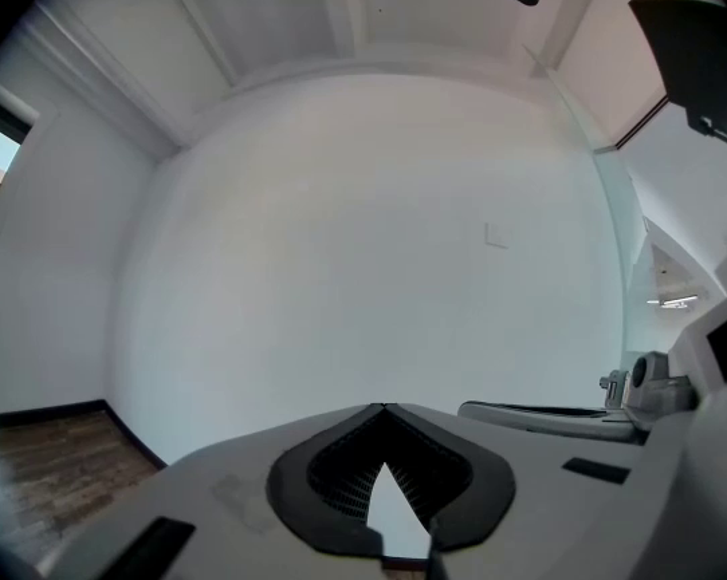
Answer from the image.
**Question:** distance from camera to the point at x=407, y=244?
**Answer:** about 66.0 centimetres

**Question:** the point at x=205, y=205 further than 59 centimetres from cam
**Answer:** yes

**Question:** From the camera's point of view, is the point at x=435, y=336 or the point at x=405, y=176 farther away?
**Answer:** the point at x=405, y=176

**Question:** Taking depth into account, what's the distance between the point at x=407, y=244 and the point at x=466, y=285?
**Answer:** about 23.9 centimetres

